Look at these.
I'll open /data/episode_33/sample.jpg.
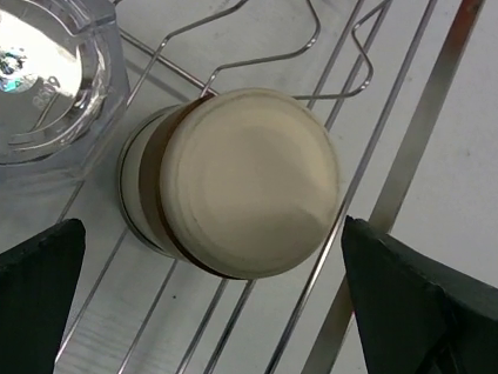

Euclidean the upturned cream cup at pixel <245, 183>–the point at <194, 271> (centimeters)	12.2
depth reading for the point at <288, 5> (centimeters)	28.8
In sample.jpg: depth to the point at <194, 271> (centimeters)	26.2
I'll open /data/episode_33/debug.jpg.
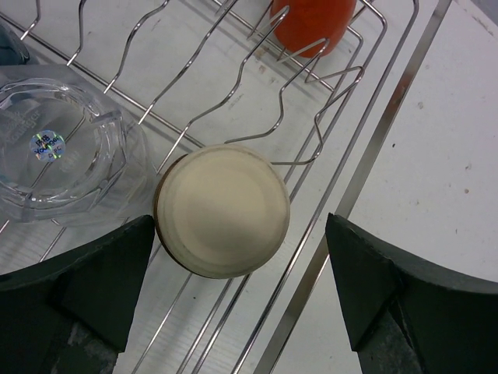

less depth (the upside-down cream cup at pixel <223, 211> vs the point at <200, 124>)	upside-down cream cup at pixel <223, 211>
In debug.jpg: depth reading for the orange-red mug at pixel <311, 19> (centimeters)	22.4
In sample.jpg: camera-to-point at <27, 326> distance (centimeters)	11.0
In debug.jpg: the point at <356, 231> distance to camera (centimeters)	12.2
